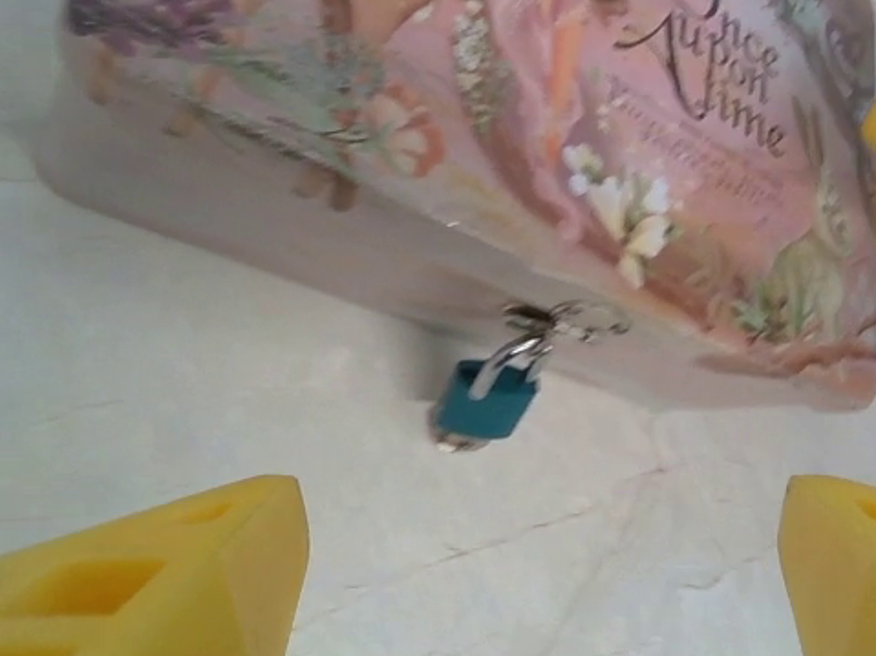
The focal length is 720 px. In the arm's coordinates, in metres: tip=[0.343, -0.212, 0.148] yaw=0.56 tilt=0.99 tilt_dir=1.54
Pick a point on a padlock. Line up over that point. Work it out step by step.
Padlock: at (489, 395)
Where the gripper would land: (223, 494)
Offset right in the image ≈ 0.058 m
Offset up in the image ≈ 0.027 m
Image right, in the arm's axes = (cos(yaw), sin(yaw)) = (cos(0.56), sin(0.56)) = (0.847, 0.531)
Image up, in the arm's axes = (-sin(yaw), cos(yaw)) = (-0.531, 0.847)
Move = offset right × image right + offset up × image up = 0.058 × (0.847, 0.531) + 0.027 × (-0.531, 0.847) = (0.035, 0.054) m
Target = tip + move = (0.343, -0.212) + (0.035, 0.054) = (0.378, -0.158) m
Distance to move = √(0.035² + 0.054²) = 0.064 m
Already lined up (within 0.02 m)? 0.064 ≥ 0.02, so no
